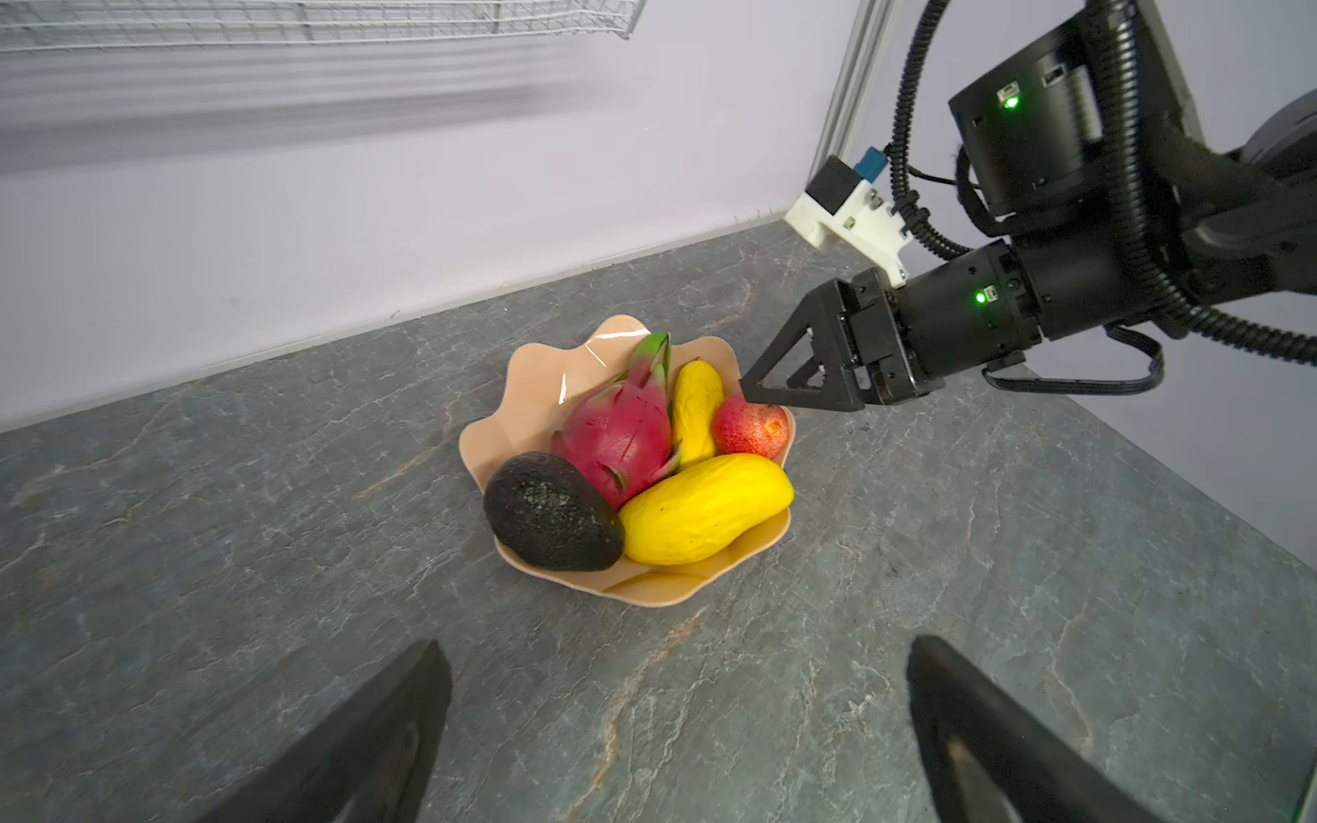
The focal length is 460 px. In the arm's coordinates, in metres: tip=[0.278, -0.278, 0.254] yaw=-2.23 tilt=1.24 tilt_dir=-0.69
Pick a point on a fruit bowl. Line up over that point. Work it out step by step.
Fruit bowl: pixel (542, 371)
Spot straight below the gripper: (616, 812)
Gap right in the picture ~ -0.085 m
Gap up in the picture ~ 0.277 m
Picture right, in the arm's axes = (cos(yaw), sin(yaw)) = (cos(-2.23), sin(-2.23)) = (-0.612, -0.790)
Picture up, in the arm's axes = (-sin(yaw), cos(yaw)) = (0.790, -0.612)
Move = gap right * picture right + gap up * picture up = -0.085 * (-0.612, -0.790) + 0.277 * (0.790, -0.612) = (0.271, -0.102) m
Goal = tip + move = (0.278, -0.278) + (0.271, -0.102) = (0.549, -0.380) m
Distance to move = sqrt(0.271**2 + (-0.102)**2) = 0.290 m
Already lined up (within 0.02 m)? 0.290 >= 0.02, so no
